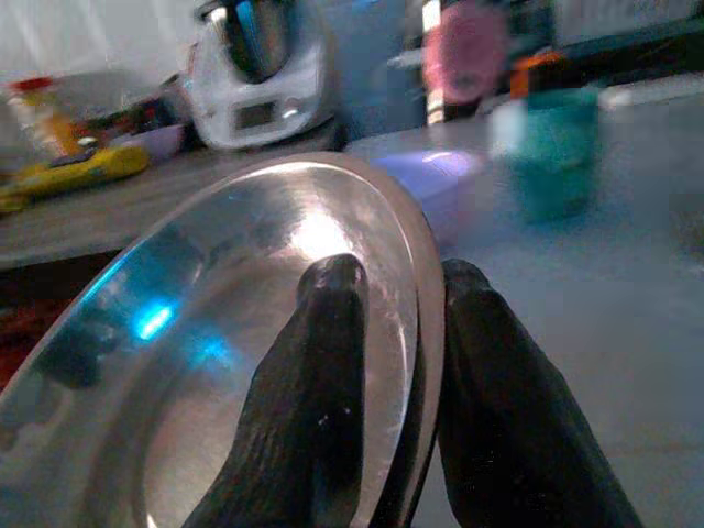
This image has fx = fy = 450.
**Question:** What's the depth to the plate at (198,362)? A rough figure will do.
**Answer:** 18 cm.

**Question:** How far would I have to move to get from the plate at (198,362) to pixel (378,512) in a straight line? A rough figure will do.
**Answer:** 13 cm.

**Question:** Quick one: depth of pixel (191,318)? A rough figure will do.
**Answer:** 18 cm.

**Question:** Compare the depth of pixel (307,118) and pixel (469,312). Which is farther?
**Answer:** Pixel (307,118).

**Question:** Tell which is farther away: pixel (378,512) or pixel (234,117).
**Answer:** Pixel (234,117).

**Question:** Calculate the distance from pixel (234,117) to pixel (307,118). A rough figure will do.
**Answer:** 15 cm.

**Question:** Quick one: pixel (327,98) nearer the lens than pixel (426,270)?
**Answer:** No.

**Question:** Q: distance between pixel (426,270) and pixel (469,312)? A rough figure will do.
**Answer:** 2 cm.

